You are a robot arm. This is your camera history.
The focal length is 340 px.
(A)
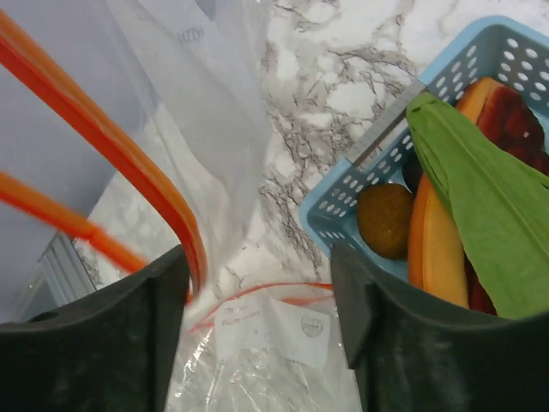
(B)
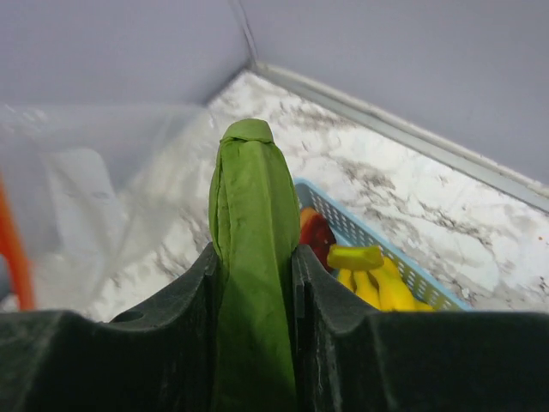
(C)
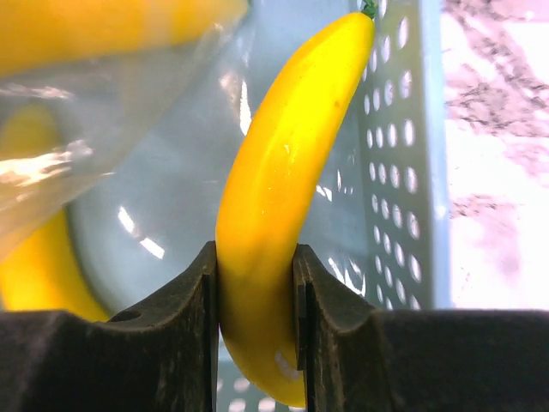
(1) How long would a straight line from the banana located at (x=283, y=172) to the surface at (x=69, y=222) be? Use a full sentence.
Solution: From the banana located at (x=283, y=172) to the surface at (x=69, y=222) it is 14.4 cm.
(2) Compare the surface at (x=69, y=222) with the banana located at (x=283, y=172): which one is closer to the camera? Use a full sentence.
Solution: Weighing the surface at (x=69, y=222) against the banana located at (x=283, y=172) for camera distance, the nearer is the banana located at (x=283, y=172).
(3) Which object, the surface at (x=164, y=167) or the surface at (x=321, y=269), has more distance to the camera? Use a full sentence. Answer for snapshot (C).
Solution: Looking at the surface at (x=164, y=167) and the surface at (x=321, y=269), the one further back is the surface at (x=164, y=167).
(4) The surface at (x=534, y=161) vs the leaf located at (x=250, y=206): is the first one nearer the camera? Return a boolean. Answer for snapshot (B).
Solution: False
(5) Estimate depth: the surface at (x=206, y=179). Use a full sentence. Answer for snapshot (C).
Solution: The camera depth at the surface at (x=206, y=179) is 18.2 cm.
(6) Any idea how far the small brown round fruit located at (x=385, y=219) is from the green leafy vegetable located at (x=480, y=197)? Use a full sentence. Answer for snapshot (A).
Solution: The small brown round fruit located at (x=385, y=219) and the green leafy vegetable located at (x=480, y=197) sit about 9.9 cm from each other.
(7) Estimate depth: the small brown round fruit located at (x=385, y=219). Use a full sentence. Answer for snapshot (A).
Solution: The camera depth at the small brown round fruit located at (x=385, y=219) is 28.6 cm.
